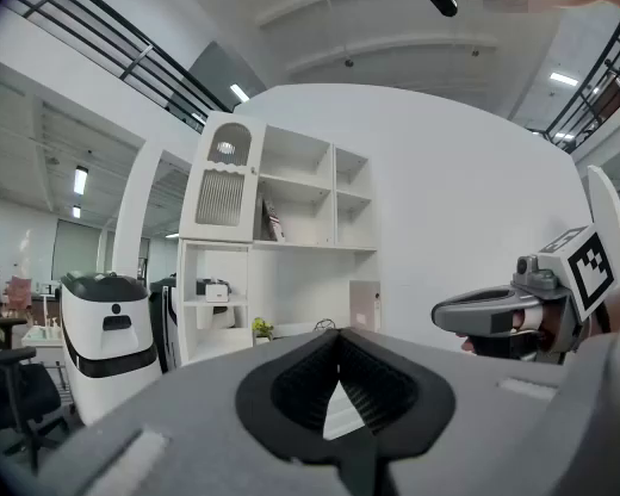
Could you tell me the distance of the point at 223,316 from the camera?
4.642 feet

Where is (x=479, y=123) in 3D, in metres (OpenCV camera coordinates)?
(1.340, -1.025, 0.889)

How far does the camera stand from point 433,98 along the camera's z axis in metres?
1.123

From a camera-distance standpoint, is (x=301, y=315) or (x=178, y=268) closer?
(x=178, y=268)

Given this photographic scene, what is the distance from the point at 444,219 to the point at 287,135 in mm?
1089

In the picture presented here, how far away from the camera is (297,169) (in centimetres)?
113.7

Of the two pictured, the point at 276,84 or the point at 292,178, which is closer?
the point at 292,178

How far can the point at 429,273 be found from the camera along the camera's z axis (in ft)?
3.171

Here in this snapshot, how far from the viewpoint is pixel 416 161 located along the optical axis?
110.0 centimetres

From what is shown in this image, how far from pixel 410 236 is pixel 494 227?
568mm

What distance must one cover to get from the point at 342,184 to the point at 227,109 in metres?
2.549

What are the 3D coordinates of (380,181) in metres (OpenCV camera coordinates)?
(0.507, -0.484, 1.191)

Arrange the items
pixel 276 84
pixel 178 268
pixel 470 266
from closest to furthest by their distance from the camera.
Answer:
pixel 178 268, pixel 470 266, pixel 276 84

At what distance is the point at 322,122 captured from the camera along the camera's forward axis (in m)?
1.582

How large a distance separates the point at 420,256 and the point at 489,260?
1.482 ft

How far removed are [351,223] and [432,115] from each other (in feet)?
4.001

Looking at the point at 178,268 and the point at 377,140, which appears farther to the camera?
the point at 377,140

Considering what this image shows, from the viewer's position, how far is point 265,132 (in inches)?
32.27

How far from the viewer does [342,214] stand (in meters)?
1.231

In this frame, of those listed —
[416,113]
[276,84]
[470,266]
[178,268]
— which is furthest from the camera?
[276,84]

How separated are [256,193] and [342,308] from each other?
95.3cm

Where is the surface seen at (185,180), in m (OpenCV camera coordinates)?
(-2.042, -1.069, 2.573)

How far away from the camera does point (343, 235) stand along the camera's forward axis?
3.983 feet
